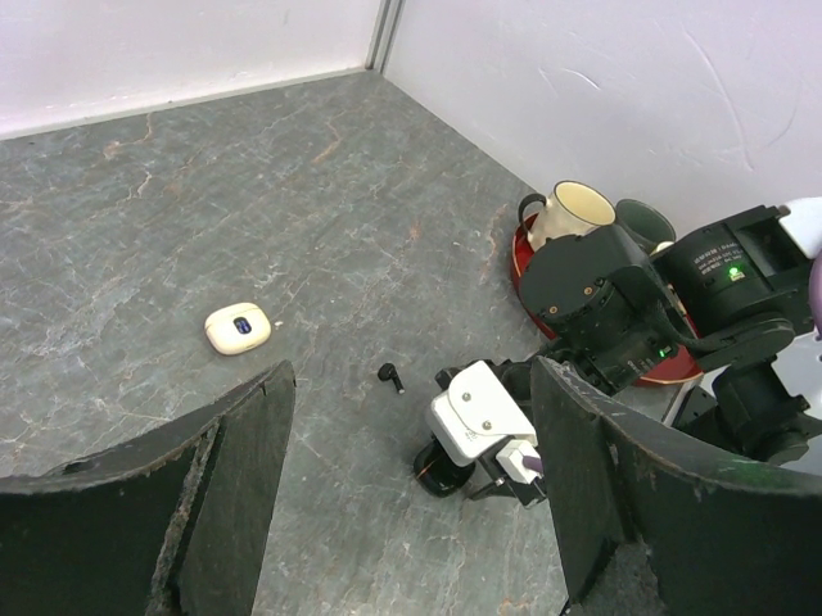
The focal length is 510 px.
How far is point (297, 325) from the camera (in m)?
0.492
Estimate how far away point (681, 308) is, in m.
0.324
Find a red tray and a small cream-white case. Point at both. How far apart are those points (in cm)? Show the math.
Red tray: pixel (681, 368), depth ≈ 62.6 cm
Small cream-white case: pixel (238, 327), depth ≈ 44.2 cm
Difference across the image ≈ 49.1 cm
Depth difference = 62.6 - 44.2 = 18.4 cm
Total distance = √(difference across the image² + depth difference²) = √(49.1² + 18.4²) = 52.4 cm
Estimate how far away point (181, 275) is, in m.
0.486
